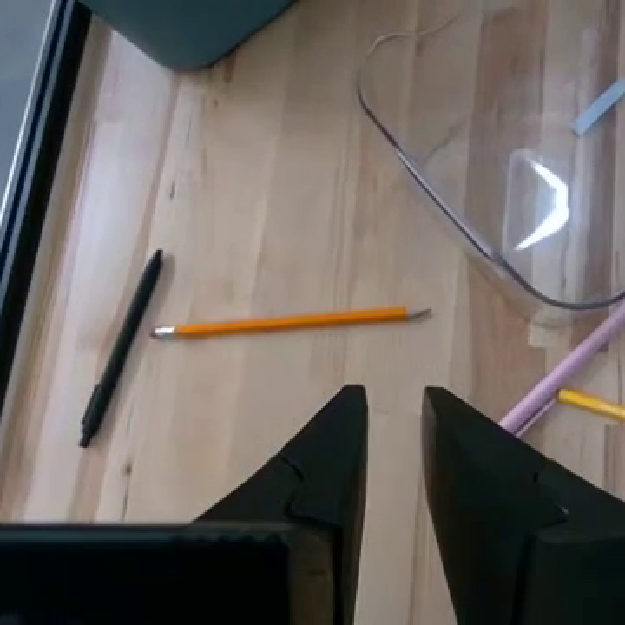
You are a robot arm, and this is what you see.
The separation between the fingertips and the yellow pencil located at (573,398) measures 240 mm.
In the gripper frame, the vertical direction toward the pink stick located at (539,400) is down.
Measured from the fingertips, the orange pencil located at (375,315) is 246 mm away.
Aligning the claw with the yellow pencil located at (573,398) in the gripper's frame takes 115 mm right and 96 mm down.
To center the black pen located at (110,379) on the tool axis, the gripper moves 178 mm left and 117 mm down.
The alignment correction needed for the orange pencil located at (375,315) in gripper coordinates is 4 mm right and 64 mm down.
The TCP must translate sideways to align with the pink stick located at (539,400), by 97 mm right.
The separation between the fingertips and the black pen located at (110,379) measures 331 mm.
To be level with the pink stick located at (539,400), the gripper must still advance 191 mm.
